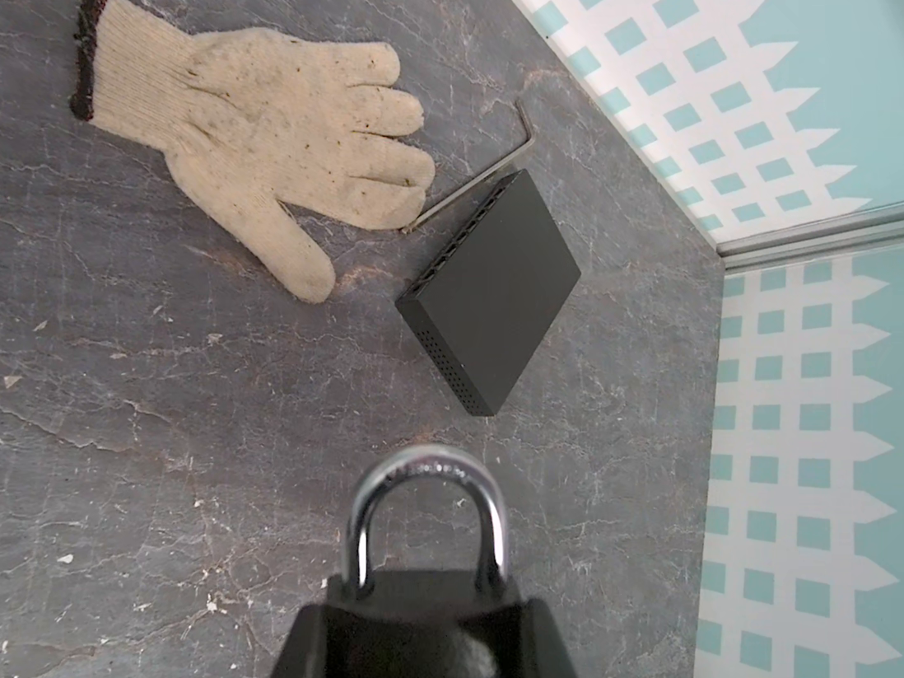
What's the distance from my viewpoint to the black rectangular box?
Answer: The depth is 39 cm.
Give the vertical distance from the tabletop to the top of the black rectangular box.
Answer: It reaches 3 cm.
